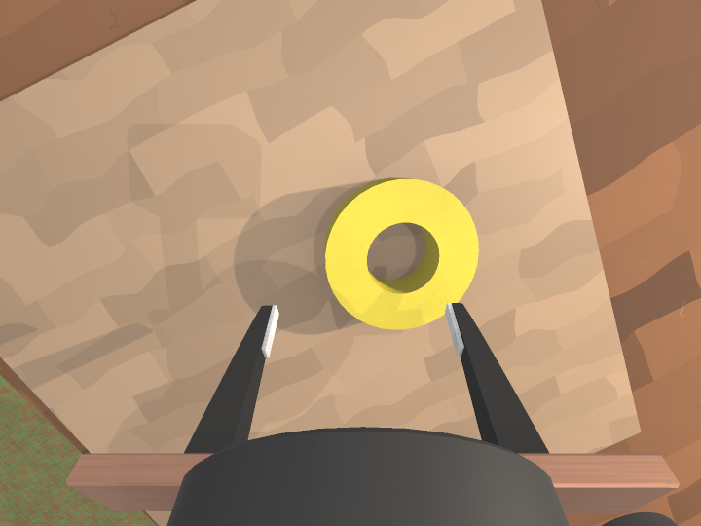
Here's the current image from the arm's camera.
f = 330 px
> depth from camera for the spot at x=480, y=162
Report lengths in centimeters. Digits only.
15.3
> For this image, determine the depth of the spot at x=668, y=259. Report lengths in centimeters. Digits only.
18.0
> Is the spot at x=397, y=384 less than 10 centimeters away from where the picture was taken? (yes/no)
no
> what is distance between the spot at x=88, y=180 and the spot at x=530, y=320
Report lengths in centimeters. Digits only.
22.3
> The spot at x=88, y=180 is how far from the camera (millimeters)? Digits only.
139
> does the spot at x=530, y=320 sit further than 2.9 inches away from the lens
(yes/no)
yes
